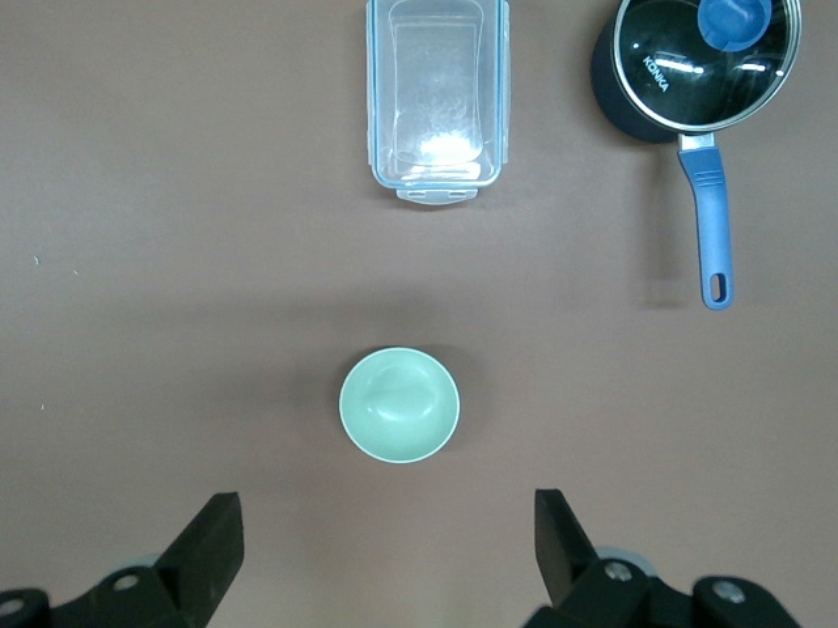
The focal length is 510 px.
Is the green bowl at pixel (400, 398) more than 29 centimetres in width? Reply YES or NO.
NO
